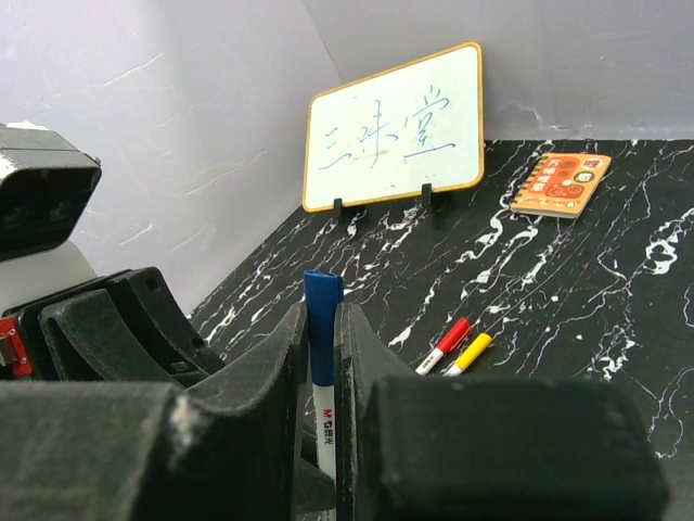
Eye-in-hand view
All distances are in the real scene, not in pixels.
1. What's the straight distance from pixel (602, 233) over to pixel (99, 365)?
around 0.450 metres
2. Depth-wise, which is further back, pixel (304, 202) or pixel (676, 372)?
pixel (304, 202)
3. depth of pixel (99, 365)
around 0.141 metres
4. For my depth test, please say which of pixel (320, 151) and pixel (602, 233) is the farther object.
pixel (320, 151)
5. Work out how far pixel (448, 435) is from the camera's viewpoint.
around 0.032 metres
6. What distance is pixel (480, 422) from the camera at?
around 0.033 metres
